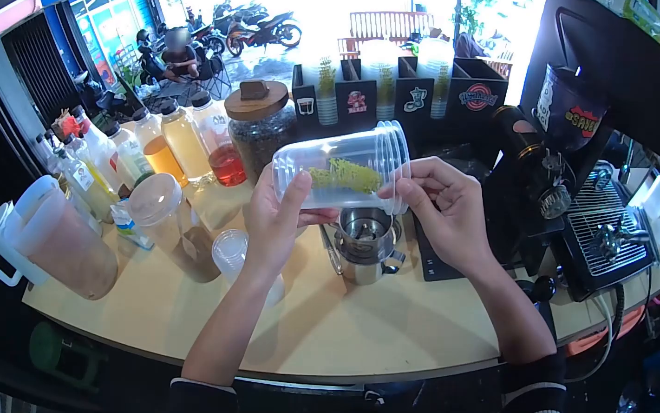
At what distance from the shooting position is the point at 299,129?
0.535 m

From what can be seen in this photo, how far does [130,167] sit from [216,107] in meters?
0.316

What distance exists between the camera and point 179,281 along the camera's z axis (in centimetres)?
49.6

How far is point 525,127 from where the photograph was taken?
0.386m

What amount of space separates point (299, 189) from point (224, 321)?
6.34 inches

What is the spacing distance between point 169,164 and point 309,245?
0.439m

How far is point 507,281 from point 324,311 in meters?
0.293

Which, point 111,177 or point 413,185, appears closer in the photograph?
point 413,185

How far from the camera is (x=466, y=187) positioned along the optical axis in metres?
0.215

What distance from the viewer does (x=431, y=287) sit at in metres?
0.454

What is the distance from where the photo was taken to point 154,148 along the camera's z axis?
0.572 metres

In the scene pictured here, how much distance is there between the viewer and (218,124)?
606mm

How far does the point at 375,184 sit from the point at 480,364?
1.225ft

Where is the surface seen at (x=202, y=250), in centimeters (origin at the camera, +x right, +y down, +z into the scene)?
(-22.0, 7.6, 45.8)

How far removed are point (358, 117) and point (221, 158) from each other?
342 millimetres

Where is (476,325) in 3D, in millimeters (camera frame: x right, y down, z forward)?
(250, 198, 406)

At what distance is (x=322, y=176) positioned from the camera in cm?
24.8

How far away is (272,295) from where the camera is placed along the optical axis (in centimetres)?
46.3

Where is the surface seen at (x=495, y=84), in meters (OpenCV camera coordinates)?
(0.319, -0.229, 0.441)
